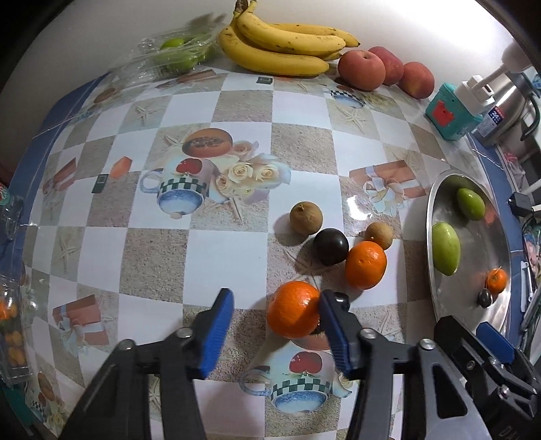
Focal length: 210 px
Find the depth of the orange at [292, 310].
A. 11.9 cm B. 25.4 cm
A
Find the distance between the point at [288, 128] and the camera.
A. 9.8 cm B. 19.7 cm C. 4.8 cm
B
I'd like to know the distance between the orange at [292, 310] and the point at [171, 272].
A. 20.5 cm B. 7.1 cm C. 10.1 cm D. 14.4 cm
C
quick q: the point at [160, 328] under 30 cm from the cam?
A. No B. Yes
B
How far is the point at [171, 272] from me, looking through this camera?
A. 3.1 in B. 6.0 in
B
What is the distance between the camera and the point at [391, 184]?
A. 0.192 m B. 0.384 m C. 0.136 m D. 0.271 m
A
